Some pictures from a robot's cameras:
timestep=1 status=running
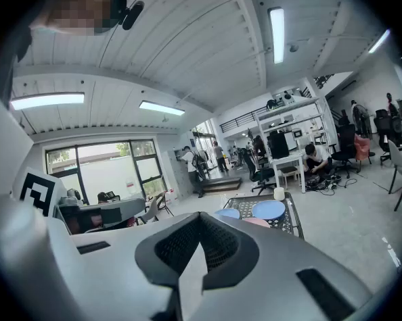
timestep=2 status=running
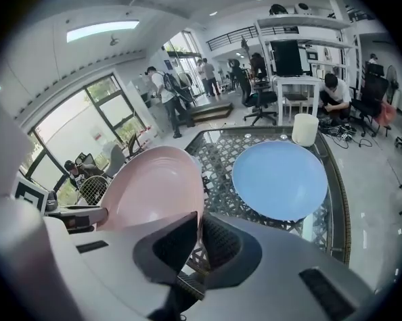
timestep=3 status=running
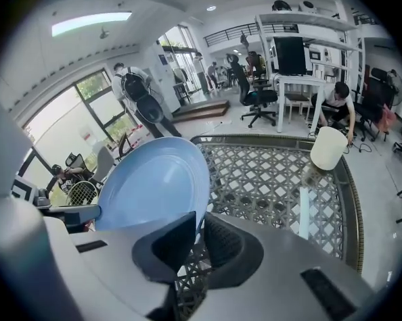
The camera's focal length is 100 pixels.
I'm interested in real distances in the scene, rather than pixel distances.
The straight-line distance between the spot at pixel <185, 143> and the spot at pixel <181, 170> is four centimetres.
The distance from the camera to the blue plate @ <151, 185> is sixteen centimetres.
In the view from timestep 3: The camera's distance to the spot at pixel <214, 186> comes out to twenty-nine centimetres.
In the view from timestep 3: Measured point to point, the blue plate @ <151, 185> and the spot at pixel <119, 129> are three hundred forty-one centimetres apart.
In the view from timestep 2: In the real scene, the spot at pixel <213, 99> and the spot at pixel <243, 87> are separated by two hundred twenty-five centimetres, point to point.
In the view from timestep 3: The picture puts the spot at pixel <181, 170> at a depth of fifteen centimetres.
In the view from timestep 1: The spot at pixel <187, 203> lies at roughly three hundred two centimetres from the camera.
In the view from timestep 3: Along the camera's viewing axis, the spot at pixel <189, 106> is three hundred nine centimetres out.
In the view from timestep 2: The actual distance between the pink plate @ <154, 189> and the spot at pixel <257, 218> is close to twenty-four centimetres.
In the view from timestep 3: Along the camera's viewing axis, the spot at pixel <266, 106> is one hundred forty centimetres out.
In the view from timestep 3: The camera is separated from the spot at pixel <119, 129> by two hundred forty-seven centimetres.
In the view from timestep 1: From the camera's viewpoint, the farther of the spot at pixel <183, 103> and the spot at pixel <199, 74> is the spot at pixel <183, 103>.
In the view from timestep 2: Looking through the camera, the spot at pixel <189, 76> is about three hundred eighty centimetres away.
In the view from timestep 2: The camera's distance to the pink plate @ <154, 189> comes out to sixteen centimetres.
